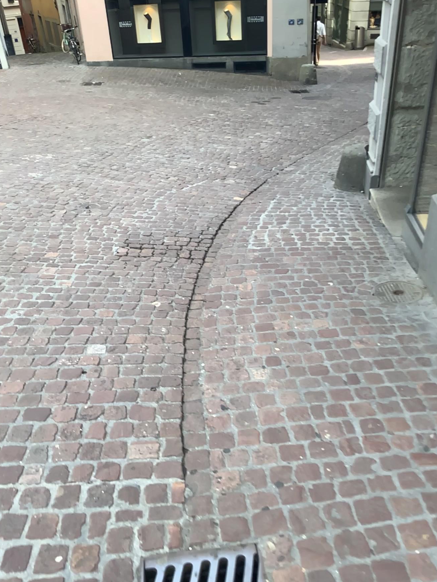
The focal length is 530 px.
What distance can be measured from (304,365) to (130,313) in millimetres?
1096

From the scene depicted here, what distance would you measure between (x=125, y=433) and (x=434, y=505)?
3.86ft

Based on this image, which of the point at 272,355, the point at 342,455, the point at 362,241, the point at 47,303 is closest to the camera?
the point at 342,455

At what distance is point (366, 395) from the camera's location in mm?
2274

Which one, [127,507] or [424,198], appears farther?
[424,198]

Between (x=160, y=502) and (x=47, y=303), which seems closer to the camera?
(x=160, y=502)

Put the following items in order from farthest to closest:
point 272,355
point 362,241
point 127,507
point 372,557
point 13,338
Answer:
point 362,241, point 13,338, point 272,355, point 127,507, point 372,557

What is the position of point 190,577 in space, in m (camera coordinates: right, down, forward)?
(-0.09, 0.87, 1.61)

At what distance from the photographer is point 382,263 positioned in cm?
355

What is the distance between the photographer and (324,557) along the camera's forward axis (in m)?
1.63

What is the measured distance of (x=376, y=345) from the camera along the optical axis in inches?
103

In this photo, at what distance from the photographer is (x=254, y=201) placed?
4988 mm

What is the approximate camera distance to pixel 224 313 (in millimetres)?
3036

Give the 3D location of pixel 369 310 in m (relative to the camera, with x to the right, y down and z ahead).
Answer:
(0.84, 0.11, 2.95)

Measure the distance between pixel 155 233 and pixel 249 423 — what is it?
2386mm

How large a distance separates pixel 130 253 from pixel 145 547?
2.47 m

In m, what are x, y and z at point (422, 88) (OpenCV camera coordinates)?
(1.37, -1.37, 3.58)

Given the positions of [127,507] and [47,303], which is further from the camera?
[47,303]

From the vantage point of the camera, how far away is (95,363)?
2.60 metres

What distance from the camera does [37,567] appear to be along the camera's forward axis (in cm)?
163

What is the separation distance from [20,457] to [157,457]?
52 centimetres

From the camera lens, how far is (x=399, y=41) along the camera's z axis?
165 inches

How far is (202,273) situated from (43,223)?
5.45 feet
